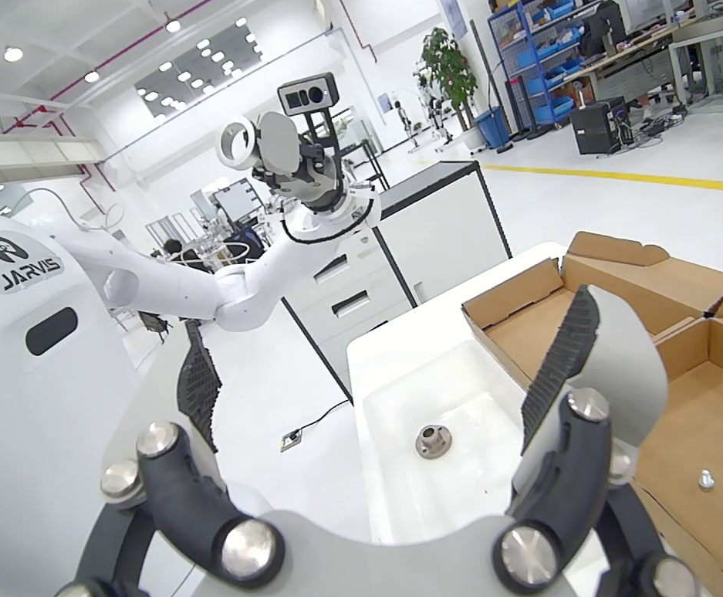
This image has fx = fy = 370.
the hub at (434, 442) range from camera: 52.9 centimetres
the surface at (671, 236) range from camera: 180.5 centimetres
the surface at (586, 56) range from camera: 364.3 centimetres
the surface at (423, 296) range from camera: 126.1 centimetres
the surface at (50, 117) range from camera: 627.7 centimetres
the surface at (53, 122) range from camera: 631.9 centimetres
